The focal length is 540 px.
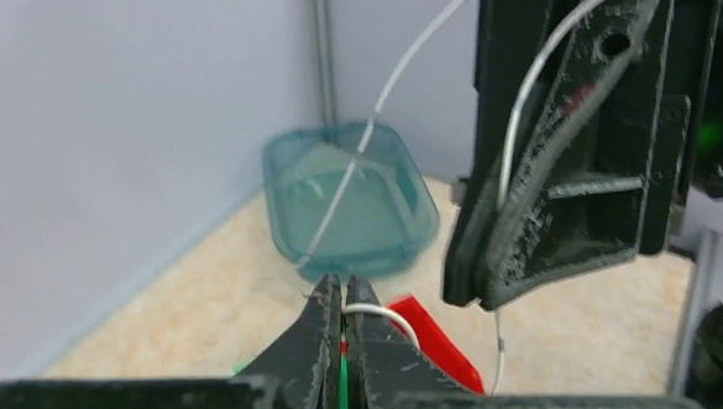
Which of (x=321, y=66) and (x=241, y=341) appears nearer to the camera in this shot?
(x=241, y=341)

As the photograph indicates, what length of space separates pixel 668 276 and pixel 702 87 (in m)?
0.740

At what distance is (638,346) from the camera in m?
0.708

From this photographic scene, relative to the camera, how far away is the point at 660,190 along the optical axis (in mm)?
165

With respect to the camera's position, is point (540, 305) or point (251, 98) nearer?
point (540, 305)

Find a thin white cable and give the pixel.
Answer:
[383, 312]

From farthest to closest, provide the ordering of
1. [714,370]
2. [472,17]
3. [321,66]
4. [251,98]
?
[321,66] > [251,98] > [472,17] > [714,370]

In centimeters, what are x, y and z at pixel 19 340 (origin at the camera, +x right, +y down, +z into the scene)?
(-45.8, 18.2, 68.8)

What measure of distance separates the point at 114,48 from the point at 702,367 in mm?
823

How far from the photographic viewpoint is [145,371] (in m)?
0.695

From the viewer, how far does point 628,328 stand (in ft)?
2.403

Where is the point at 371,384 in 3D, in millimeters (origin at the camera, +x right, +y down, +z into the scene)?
(1, 26, 75)

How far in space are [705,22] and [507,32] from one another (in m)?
0.063

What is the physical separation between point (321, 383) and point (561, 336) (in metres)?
0.720

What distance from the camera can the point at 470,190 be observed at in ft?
0.439

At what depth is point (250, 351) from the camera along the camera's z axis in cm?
71.7

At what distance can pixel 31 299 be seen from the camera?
686mm

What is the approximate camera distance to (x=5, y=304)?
0.657 m
